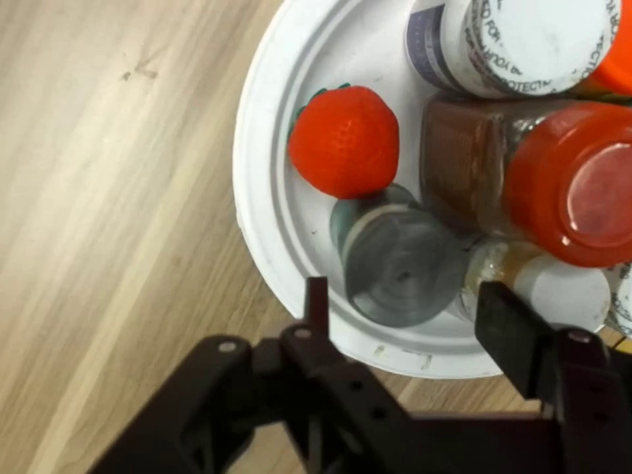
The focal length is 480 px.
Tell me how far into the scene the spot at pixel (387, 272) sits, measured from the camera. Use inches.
6.7 in
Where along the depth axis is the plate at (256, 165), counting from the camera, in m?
0.207 m
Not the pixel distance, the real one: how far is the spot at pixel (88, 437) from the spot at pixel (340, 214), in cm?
19.1 cm
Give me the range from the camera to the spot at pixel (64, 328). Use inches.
9.7 in
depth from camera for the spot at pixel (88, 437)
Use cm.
26.8 cm
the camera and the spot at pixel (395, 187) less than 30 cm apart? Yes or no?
Yes
